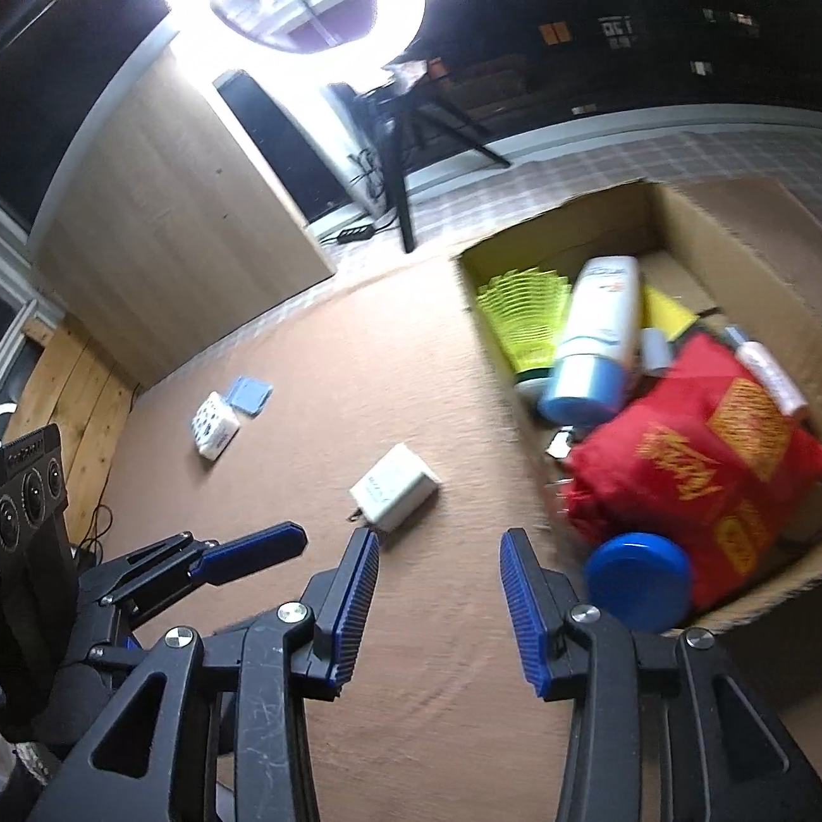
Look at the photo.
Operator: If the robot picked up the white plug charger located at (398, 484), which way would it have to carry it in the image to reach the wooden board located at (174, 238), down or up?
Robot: Up
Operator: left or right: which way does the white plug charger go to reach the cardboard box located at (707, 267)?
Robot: Right
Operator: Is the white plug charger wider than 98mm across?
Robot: No
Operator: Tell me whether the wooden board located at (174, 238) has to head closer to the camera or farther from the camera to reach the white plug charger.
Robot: Closer
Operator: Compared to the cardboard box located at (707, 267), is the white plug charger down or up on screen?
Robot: Down
